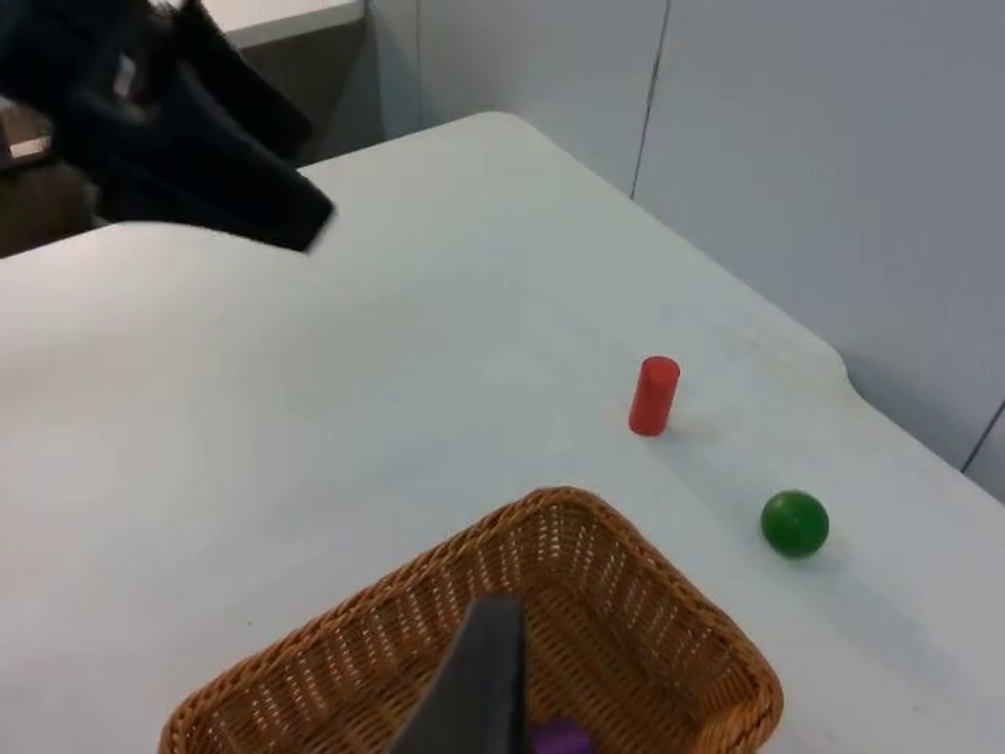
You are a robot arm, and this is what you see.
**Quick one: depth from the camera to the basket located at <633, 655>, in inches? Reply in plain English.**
The basket located at <633, 655> sits 23.5 in from the camera.

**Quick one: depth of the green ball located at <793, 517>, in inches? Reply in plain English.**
The green ball located at <793, 517> sits 25.6 in from the camera.

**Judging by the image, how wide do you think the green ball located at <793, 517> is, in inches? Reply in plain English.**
Width-wise, the green ball located at <793, 517> comes in at 1.7 in.

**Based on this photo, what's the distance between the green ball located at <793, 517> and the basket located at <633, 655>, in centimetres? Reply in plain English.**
The direct distance between the green ball located at <793, 517> and the basket located at <633, 655> works out to 15.1 cm.

